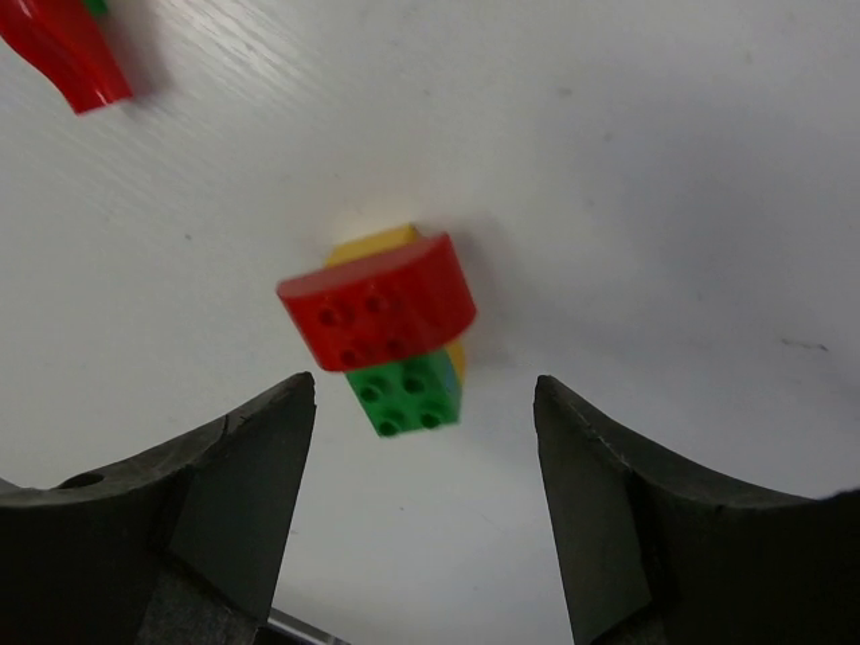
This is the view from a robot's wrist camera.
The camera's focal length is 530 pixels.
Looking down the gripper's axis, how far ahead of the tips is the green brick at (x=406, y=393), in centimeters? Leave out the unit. 1.4
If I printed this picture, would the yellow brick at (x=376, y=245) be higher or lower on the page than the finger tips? Higher
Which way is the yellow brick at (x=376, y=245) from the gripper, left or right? left
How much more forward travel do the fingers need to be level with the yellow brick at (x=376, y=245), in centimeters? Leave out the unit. 5.9
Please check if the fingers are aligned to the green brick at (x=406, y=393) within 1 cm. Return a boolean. False
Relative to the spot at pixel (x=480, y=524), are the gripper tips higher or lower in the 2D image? Higher
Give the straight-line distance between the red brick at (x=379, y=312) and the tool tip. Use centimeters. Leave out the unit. 2.9
